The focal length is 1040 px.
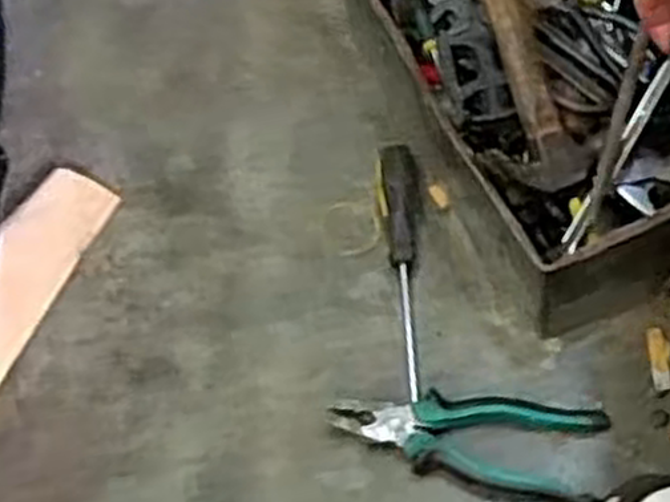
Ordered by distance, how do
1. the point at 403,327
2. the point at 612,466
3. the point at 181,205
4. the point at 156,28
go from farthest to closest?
1. the point at 156,28
2. the point at 181,205
3. the point at 403,327
4. the point at 612,466

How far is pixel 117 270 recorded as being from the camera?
0.84 metres

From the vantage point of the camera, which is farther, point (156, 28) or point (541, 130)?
point (156, 28)

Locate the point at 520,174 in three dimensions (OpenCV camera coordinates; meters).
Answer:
(0.126, -0.052, 0.699)

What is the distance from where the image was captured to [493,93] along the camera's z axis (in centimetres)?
76.3

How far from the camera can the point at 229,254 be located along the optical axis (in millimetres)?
828

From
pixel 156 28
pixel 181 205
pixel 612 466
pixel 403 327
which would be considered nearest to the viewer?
pixel 612 466

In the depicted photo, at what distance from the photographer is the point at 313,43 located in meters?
0.93

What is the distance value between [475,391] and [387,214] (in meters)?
0.15

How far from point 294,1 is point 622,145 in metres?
0.38

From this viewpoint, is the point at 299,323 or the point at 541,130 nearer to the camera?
the point at 541,130

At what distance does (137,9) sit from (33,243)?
0.820ft

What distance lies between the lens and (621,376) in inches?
29.05

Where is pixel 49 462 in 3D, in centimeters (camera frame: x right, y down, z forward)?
(-20.2, 15.1, 77.6)

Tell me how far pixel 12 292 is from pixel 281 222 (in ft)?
0.72

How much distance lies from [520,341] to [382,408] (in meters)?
0.12

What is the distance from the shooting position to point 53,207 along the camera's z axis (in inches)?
34.15

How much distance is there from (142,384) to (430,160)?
280mm

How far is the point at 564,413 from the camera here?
72.8 cm

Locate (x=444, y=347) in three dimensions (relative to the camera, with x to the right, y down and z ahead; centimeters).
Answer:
(8.2, 7.2, 77.0)

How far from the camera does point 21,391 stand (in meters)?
0.81

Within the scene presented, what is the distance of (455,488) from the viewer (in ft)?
2.37

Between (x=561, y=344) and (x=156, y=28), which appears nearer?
(x=561, y=344)
